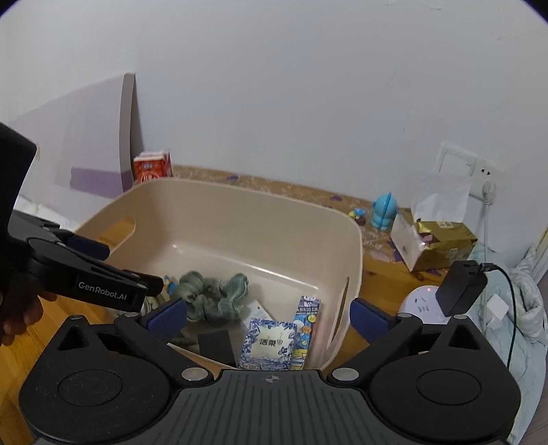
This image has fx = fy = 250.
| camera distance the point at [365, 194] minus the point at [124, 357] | 477 mm |
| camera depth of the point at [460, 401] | 38 mm |
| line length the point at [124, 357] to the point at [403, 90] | 537 mm |
